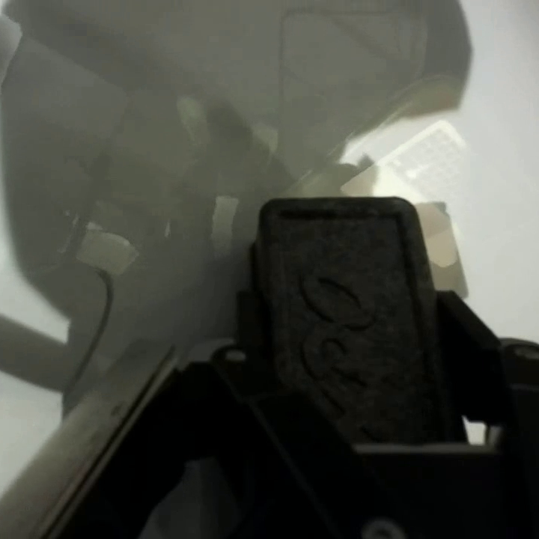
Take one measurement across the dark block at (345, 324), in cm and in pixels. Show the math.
Physical size ~ 4.8 cm
Opposite edges: (267, 340), (436, 307)
Size in the image = sqrt((436 - 267)**2 + (340 - 307)**2) = 172 px
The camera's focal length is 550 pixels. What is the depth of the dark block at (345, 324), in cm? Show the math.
Distance from the camera = focal length * physical size / size in the image = 550 * 4.8 / 172 = 15.3 cm
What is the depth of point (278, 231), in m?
0.158
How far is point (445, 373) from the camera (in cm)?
15.0
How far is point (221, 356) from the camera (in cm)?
12.3
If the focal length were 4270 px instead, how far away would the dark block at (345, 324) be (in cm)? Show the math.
Distance from the camera = focal length * physical size / size in the image = 4270 * 4.8 / 172 = 119.2 cm
